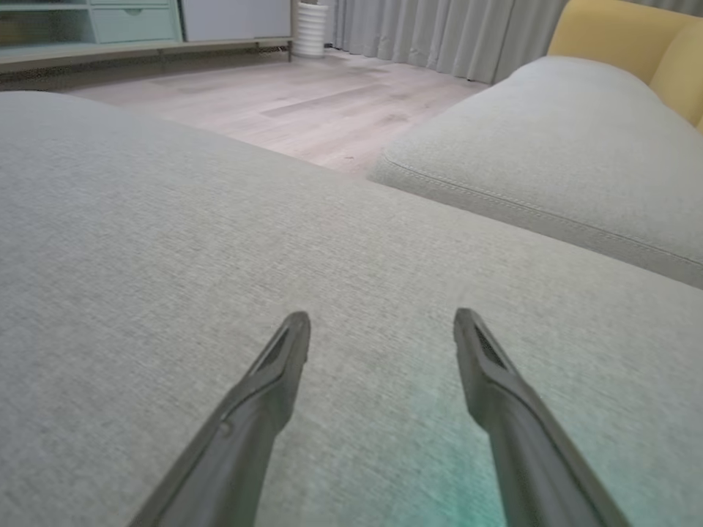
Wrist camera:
The range from the camera to the surface at 77,478 is 9.1 cm.
Relative to the camera, the surface at 20,214 sits at a depth of 19.0 cm.
The depth at the surface at 493,345 is 8.6 cm.
The camera is separated from the surface at 460,117 by 56.4 cm.
The depth at the surface at 600,466 is 10.1 cm.
